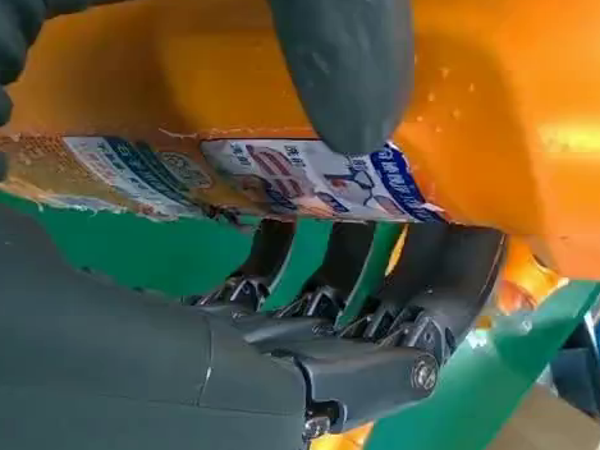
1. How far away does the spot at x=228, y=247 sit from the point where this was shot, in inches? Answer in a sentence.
The estimated depth of the spot at x=228, y=247 from the camera is 13.9 inches.
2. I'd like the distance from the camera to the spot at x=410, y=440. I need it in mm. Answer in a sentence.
From where the picture was taken, the spot at x=410, y=440 is about 559 millimeters away.
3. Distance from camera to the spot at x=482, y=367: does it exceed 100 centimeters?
no
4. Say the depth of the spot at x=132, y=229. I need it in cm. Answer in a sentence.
Along the camera's viewing axis, the spot at x=132, y=229 is 31.3 centimeters out.
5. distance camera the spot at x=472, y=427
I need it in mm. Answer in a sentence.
The spot at x=472, y=427 is at a depth of 637 millimeters.
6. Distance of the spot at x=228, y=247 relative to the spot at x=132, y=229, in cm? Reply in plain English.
Straight-line distance, the spot at x=132, y=229 to the spot at x=228, y=247: 6.2 centimeters.
